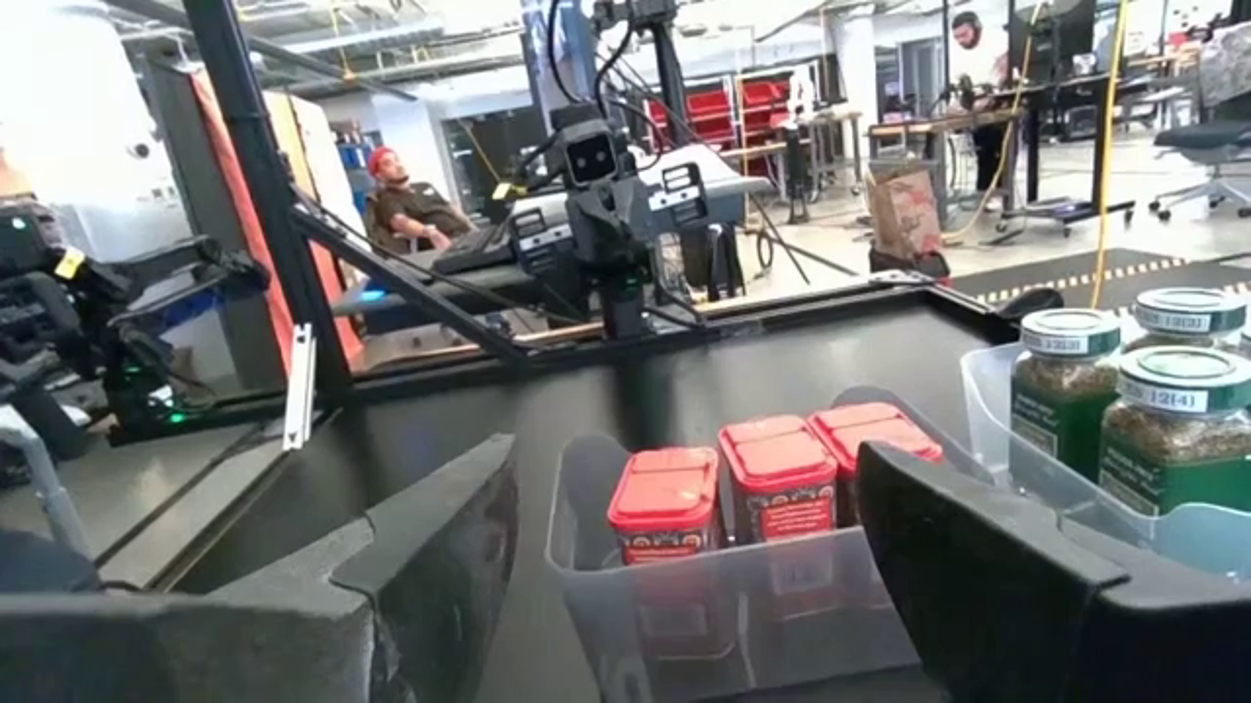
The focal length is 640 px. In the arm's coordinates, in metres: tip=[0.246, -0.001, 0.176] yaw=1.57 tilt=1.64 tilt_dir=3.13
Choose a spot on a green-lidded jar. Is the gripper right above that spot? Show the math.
Green-lidded jar: at (1175, 452)
Going straight down, the gripper lands: below the picture
Error right in the picture ≈ 0.222 m
Error up in the picture ≈ 0.163 m
Picture right, in the arm's axes = (cos(yaw), sin(yaw)) = (cos(1.57), sin(1.57)) = (0.001, 1.000)
Picture up, in the arm's axes = (-sin(yaw), cos(yaw)) = (-1.000, 0.001)
Move = error right × picture right + error up × picture up = 0.222 × (0.001, 1.000) + 0.163 × (-1.000, 0.001) = (-0.163, 0.222) m
Goal = tip + move = (0.246, -0.001) + (-0.163, 0.222) = (0.083, 0.221) m
Distance to move = √((-0.163)² + 0.222²) = 0.275 m
Lined up (within 0.02 m)? 0.275 ≥ 0.02, so no
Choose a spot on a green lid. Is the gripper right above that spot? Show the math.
Green lid: at (1062, 332)
Going straight down, the gripper lands: below the picture
Error right in the picture ≈ 0.211 m
Error up in the picture ≈ 0.228 m
Picture right, in the arm's axes = (cos(yaw), sin(yaw)) = (cos(1.57), sin(1.57)) = (0.001, 1.000)
Picture up, in the arm's axes = (-sin(yaw), cos(yaw)) = (-1.000, 0.001)
Move = error right × picture right + error up × picture up = 0.211 × (0.001, 1.000) + 0.228 × (-1.000, 0.001) = (-0.228, 0.211) m
Goal = tip + move = (0.246, -0.001) + (-0.228, 0.211) = (0.018, 0.210) m
Distance to move = √((-0.228)² + 0.211²) = 0.311 m
Lined up (within 0.02 m)? 0.311 ≥ 0.02, so no
